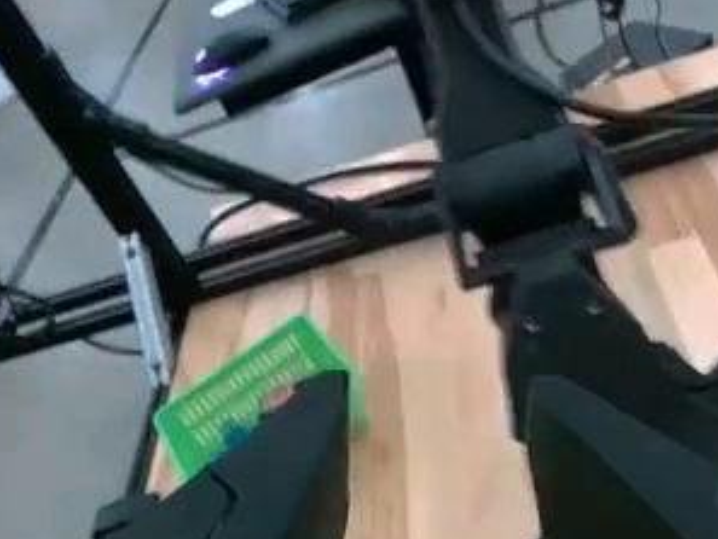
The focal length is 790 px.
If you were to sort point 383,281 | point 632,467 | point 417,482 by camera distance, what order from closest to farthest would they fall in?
point 632,467
point 417,482
point 383,281

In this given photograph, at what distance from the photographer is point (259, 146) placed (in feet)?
9.40

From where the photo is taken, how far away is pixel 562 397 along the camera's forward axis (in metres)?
0.09

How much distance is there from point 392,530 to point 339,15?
80.6cm

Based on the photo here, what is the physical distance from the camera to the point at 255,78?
109.9 cm

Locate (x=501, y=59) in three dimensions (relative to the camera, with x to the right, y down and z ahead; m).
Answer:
(0.068, -0.100, 0.369)

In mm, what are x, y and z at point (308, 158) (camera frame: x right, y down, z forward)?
(-172, -379, 2669)

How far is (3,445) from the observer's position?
222.8cm

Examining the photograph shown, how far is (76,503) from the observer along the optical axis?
1914mm

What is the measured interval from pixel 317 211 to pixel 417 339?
6.81 inches

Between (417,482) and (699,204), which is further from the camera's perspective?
(699,204)

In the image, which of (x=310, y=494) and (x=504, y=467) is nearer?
(x=310, y=494)

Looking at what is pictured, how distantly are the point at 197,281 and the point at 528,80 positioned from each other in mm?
549

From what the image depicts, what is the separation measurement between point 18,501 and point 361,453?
1.72 meters

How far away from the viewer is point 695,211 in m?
0.67

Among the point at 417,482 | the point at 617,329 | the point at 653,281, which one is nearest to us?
the point at 617,329

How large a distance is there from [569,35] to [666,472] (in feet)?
8.52

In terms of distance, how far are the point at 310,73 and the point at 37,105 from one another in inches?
19.49

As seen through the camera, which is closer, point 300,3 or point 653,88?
point 653,88

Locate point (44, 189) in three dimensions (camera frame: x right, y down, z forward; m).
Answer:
(-1.324, -0.336, 3.301)

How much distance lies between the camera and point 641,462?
75 millimetres

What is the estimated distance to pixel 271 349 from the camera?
67.6 cm

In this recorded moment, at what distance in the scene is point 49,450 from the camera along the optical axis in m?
2.14
